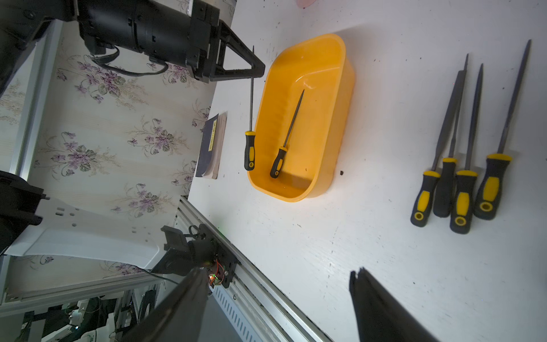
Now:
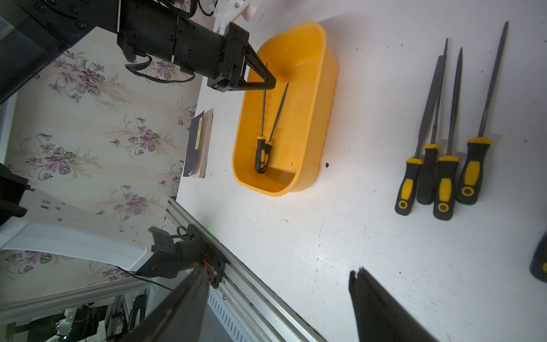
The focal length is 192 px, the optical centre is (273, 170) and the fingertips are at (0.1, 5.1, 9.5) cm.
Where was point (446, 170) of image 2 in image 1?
[464, 184]
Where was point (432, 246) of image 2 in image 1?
[447, 258]
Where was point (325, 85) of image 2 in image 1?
[343, 96]
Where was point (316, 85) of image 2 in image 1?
[334, 95]
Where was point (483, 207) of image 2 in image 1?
[501, 223]
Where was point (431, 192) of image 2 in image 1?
[448, 205]
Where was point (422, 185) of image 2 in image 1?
[439, 198]
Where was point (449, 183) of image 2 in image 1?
[467, 198]
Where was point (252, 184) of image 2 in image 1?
[266, 189]
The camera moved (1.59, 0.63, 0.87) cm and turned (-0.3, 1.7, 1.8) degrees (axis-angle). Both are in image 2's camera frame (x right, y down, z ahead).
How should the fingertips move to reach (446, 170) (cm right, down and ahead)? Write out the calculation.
Match in image 1: (464, 184)
Lens distortion: small
Corrected for the turn = (464, 184) rotated by (0.3, -1.7, -1.8) degrees = (453, 177)
Parallax in x = 453 - 446 = 7 px, too small to triangulate
Depth ≈ 19.5 cm
Right of the camera = (x - centre x) × depth / focal length = (446 - 273) × 19.5 / 192 = 17.6 cm
Down from the camera = (y - centre y) × depth / focal length = (170 - 170) × 19.5 / 192 = 0.0 cm
Offset = (right, down, depth) - fingertips = (17.6, 0.0, 19.5) - (0.1, 5.1, 9.5) = (17.5, -5.1, 10.0) cm
Would closing now pinch that exact spot? no
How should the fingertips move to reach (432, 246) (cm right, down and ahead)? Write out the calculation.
Match in image 1: (447, 258)
Lens distortion: small
Corrected for the turn = (447, 258) rotated by (0.3, -1.7, -1.8) degrees = (439, 249)
Parallax in x = 439 - 432 = 7 px, too small to triangulate
Depth ≈ 20.3 cm
Right of the camera ≈ 16.8 cm
Down from the camera ≈ 7.5 cm
Offset = (right, down, depth) - fingertips = (16.8, 7.5, 20.3) - (0.1, 5.1, 9.5) = (16.7, 2.4, 10.8) cm
Would closing now pinch that exact spot? no
